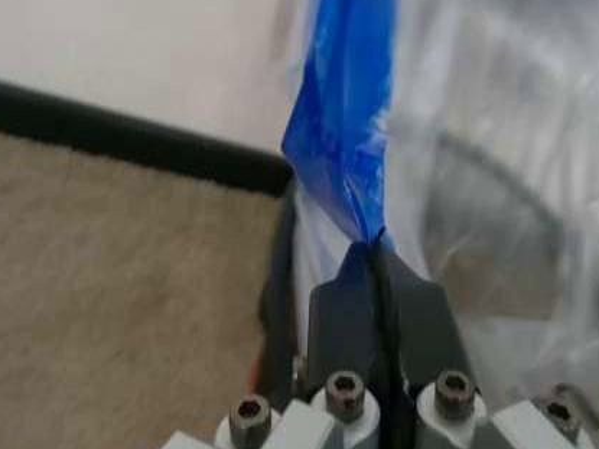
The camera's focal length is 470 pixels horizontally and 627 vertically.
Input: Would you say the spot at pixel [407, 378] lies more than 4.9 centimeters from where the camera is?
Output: yes
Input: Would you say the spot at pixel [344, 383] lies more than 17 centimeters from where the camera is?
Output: no
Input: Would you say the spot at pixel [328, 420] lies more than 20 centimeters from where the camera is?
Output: no
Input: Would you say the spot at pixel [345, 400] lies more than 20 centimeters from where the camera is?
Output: no
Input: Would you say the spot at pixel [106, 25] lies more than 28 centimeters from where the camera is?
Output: yes
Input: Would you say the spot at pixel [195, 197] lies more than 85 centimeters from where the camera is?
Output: no
